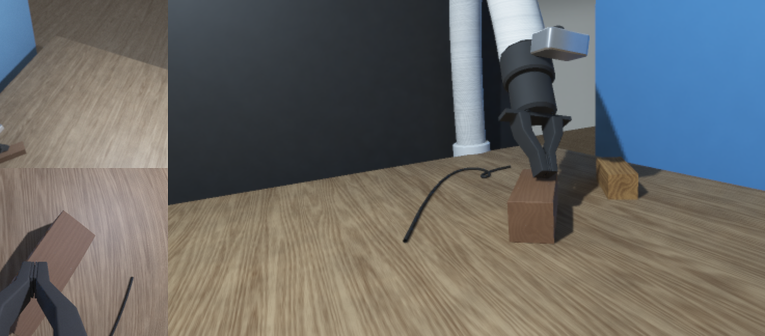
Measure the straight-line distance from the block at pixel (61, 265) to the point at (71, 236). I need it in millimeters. About 33 millimeters apart.
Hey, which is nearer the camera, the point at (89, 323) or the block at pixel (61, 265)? the block at pixel (61, 265)
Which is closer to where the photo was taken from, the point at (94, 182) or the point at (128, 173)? That's the point at (94, 182).
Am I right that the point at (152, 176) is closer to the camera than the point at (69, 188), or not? nope
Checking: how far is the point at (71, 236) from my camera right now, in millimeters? Looks like 156 millimeters.
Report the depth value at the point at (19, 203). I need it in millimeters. The point at (19, 203) sits about 179 millimeters away.
